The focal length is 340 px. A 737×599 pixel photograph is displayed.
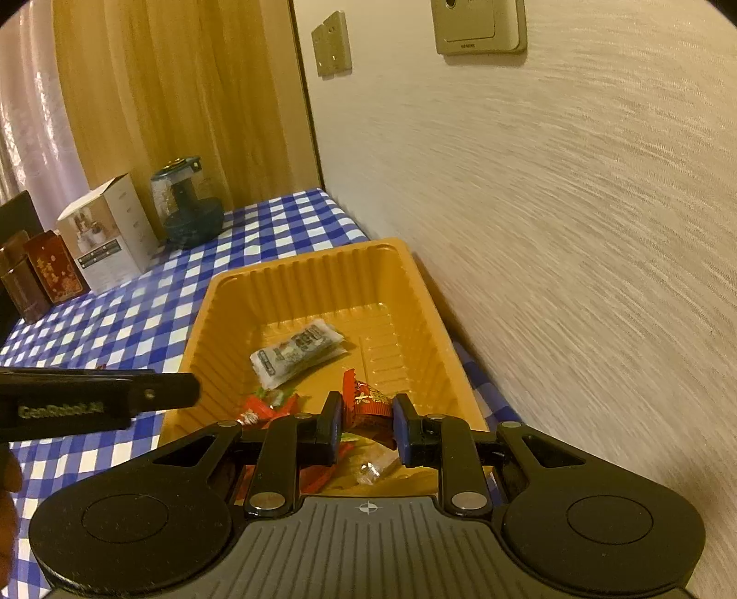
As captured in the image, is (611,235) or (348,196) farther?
(348,196)

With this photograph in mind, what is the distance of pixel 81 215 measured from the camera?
0.440 metres

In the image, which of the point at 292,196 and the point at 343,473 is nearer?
the point at 343,473

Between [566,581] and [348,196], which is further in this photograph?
[348,196]

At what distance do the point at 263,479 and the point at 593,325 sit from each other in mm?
173

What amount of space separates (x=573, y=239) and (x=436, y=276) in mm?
186

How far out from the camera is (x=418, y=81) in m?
0.232

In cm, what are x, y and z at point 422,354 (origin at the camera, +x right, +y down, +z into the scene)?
(4.3, 2.7, 26.5)

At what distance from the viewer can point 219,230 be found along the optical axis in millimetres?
609

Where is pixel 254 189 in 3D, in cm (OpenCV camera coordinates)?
(-24.5, -28.1, 68.7)

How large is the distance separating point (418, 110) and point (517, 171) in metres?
0.126

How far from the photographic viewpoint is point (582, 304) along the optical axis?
16.1 centimetres

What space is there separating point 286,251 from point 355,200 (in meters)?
0.138

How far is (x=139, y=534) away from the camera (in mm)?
40

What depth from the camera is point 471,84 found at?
177 mm

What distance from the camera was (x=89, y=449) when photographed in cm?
26.7

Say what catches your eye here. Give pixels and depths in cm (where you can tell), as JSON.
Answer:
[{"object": "red snack packet", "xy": [369, 408], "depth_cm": 13.6}, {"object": "grey-white packet", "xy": [297, 353], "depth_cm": 30.9}, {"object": "orange tray", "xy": [221, 318], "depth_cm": 32.9}, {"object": "dark glass jar", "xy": [187, 203]}, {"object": "white box", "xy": [108, 233], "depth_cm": 48.1}]

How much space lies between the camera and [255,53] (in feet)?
1.664
